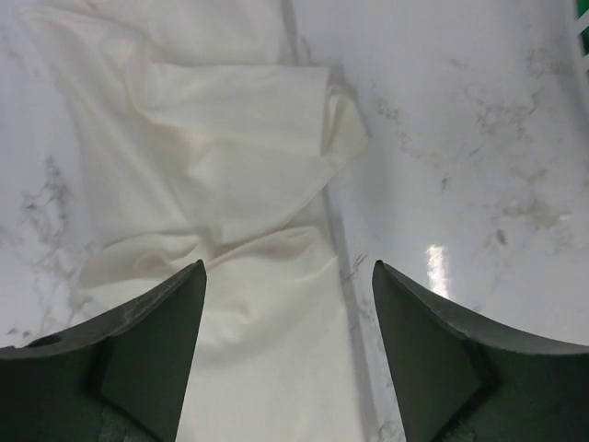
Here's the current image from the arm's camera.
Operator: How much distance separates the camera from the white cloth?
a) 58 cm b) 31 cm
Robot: b)
